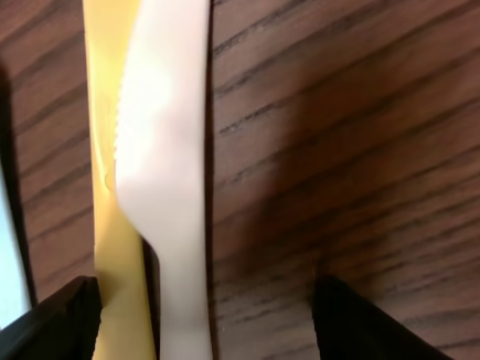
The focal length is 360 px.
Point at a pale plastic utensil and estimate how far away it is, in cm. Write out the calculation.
Location: (159, 144)
Endpoints: (116, 161), (203, 161)
Apparent size = 203 - 116 = 87 px
True size: about 2.3 cm
Depth = focal length * true size / apparent size = 360 * 2.3 / 87 = 9.5 cm
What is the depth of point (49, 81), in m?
0.098
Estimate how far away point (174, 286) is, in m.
0.100
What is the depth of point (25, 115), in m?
0.101
